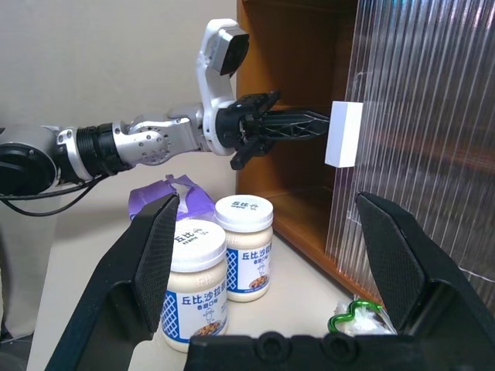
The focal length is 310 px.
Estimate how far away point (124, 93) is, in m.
0.862
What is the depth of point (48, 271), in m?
0.312
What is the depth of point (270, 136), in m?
0.303
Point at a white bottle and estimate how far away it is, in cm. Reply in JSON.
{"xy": [244, 216], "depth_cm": 26.4}
